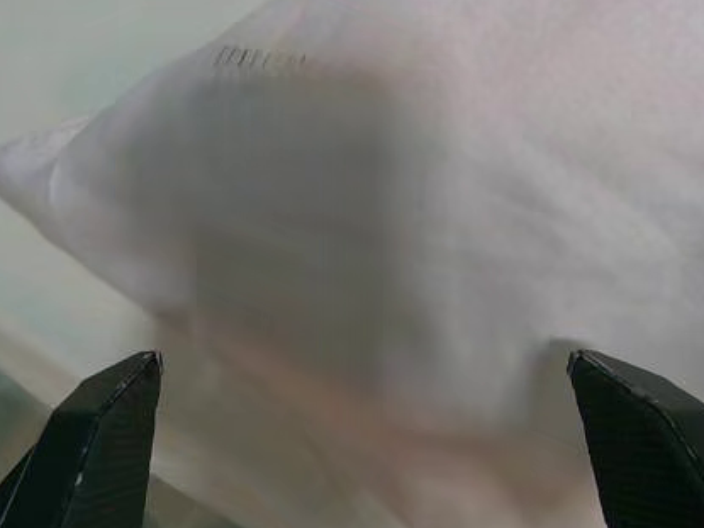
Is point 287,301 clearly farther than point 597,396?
Yes

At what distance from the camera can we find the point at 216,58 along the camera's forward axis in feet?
0.464

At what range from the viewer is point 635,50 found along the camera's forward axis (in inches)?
4.22

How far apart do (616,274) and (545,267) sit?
0.41 inches

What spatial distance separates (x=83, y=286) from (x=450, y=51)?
160mm

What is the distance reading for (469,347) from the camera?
0.120 meters

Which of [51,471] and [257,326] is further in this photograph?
[257,326]

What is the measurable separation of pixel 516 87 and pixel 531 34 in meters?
0.010

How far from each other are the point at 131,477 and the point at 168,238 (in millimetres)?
76

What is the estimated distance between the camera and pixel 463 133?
0.107 meters

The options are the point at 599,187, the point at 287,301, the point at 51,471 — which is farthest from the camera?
the point at 287,301

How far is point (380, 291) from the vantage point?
12.5 cm

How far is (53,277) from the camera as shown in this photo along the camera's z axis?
22.5 centimetres

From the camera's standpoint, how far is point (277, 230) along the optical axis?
0.451 ft

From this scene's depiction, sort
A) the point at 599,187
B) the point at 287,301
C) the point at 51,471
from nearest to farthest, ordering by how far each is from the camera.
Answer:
the point at 51,471 < the point at 599,187 < the point at 287,301

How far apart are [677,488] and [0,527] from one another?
0.250ft

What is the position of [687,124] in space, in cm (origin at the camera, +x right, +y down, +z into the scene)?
(4.9, -2.0, 10.5)

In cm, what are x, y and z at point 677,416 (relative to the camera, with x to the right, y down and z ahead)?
(4.0, 1.9, 8.7)

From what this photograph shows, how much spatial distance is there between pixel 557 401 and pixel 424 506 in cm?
4.9

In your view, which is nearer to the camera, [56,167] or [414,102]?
[414,102]

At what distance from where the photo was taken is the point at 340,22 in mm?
121

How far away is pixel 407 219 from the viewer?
11.6cm

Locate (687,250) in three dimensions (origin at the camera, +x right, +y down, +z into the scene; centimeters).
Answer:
(4.9, -0.2, 10.5)
